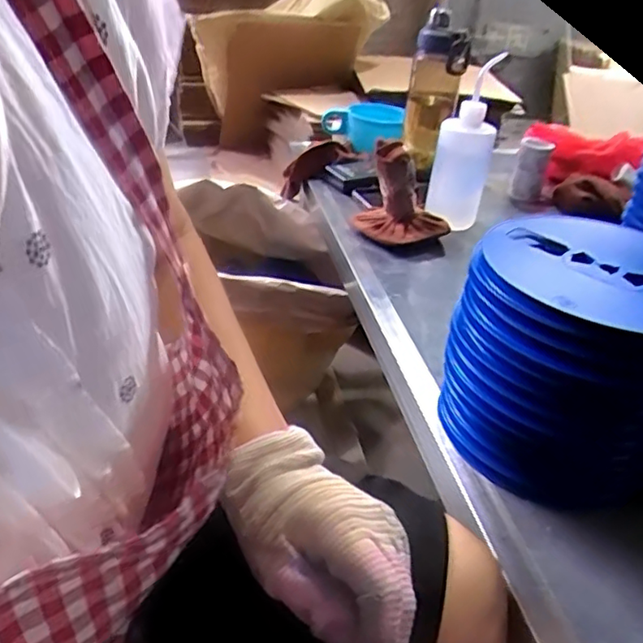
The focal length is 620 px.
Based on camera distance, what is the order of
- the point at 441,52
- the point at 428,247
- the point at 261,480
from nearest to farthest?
the point at 261,480 < the point at 428,247 < the point at 441,52

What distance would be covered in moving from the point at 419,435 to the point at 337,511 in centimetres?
23.3

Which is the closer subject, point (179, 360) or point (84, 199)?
point (84, 199)

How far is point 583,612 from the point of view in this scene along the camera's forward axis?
1.262ft

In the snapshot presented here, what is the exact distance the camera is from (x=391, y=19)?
7.617 feet

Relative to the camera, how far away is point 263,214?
1.019m

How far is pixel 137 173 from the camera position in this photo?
0.268 meters

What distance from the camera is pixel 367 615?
0.293 metres

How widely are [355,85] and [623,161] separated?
54.62 inches

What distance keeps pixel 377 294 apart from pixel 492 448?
0.926 ft

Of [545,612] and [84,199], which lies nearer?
[84,199]

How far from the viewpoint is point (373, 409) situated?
1.214 m

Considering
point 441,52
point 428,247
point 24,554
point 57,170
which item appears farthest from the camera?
point 441,52

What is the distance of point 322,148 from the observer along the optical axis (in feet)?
3.352

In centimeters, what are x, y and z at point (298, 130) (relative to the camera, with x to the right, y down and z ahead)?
(-7.5, -62.2, 201.2)

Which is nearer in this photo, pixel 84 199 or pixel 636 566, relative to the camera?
pixel 84 199

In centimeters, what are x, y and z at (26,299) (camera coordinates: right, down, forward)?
(-10.3, -0.8, 21.7)

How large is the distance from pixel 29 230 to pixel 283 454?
0.206m

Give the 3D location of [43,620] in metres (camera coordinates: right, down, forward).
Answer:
(-0.108, 0.116, 0.240)

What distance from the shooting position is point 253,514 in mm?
342

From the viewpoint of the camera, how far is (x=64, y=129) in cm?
22.6

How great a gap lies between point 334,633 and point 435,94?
870 millimetres

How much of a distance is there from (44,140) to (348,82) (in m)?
2.288
